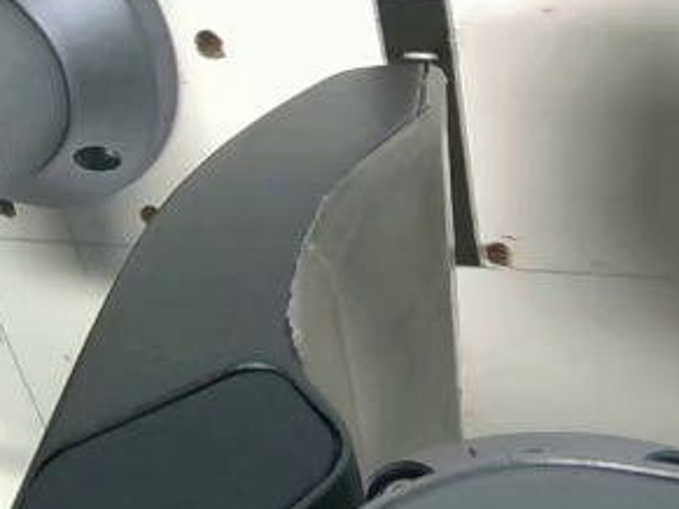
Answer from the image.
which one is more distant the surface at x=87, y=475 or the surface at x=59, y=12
surface at x=59, y=12
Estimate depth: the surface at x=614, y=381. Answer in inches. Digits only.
11
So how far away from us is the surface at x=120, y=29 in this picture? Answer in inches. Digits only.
10
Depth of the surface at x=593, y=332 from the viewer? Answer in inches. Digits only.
11
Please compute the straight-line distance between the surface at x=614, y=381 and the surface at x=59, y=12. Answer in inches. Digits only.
8
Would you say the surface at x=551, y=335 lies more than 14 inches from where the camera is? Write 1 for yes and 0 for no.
0
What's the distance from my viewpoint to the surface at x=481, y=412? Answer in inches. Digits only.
12
